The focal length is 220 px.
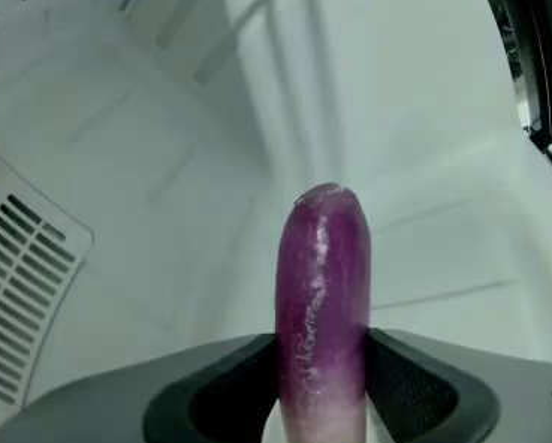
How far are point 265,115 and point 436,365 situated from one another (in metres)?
0.174

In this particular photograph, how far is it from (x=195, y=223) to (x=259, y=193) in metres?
0.062

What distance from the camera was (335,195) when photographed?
0.094m

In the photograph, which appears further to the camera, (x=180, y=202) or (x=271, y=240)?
(x=271, y=240)

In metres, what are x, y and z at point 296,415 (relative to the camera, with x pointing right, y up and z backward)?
(0.005, -0.080, -0.077)

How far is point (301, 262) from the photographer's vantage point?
88 millimetres

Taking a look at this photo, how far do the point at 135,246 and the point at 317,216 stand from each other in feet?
0.316

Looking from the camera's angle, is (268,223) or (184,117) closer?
(184,117)

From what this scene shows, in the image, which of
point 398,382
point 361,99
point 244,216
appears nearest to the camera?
point 398,382

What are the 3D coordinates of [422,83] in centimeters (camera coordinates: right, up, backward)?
(9.2, 9.2, -11.4)

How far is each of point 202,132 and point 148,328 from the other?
0.131 metres

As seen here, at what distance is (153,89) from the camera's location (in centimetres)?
14.2

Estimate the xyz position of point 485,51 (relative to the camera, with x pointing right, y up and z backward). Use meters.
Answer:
(0.124, 0.110, -0.083)

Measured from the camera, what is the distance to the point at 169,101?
14.8 cm

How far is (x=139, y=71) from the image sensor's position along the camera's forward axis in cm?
13.6

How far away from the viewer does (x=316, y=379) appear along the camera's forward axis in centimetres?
7.6

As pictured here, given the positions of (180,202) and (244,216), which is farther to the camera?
(244,216)

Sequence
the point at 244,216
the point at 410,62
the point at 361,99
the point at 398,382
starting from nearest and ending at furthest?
the point at 398,382, the point at 410,62, the point at 361,99, the point at 244,216

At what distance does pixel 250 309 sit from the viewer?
154 mm

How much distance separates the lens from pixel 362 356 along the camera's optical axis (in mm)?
82

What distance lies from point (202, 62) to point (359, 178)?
0.498 feet

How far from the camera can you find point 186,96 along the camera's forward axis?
153 mm

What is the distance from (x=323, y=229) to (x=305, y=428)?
85mm
